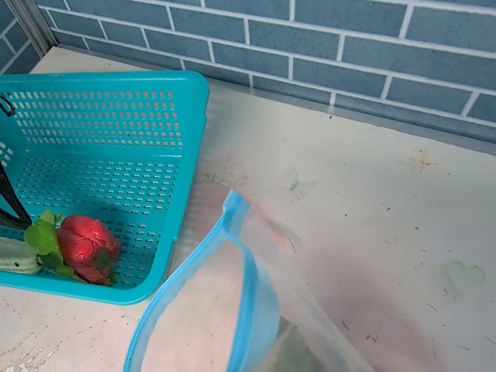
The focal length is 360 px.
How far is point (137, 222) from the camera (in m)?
0.46
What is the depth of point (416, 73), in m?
0.42
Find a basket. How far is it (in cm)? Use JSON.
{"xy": [97, 144], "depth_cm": 51.2}
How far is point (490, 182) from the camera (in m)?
0.40
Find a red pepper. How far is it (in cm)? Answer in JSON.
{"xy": [90, 246], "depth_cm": 38.6}
